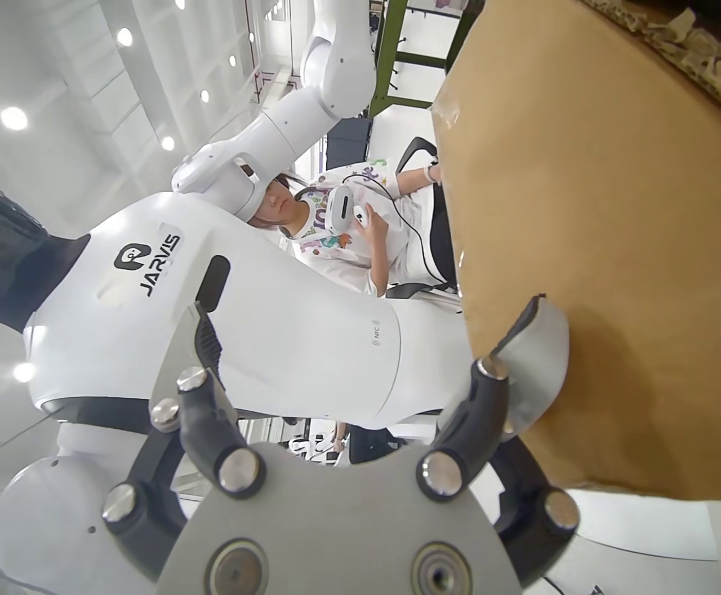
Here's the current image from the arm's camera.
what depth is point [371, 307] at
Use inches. 16.3
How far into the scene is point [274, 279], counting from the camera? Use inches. 13.4
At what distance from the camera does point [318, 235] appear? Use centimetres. 96.7
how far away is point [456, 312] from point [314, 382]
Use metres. 0.284
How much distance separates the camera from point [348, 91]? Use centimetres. 42.6
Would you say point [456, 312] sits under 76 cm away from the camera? yes
